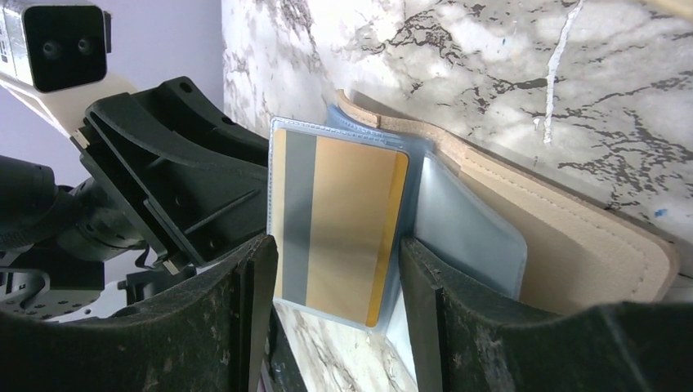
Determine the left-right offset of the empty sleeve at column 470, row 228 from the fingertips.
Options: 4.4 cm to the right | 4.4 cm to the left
4.4 cm to the right
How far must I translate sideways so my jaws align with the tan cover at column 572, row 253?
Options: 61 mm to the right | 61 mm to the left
61 mm to the right
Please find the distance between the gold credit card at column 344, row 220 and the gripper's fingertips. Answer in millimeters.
14 mm
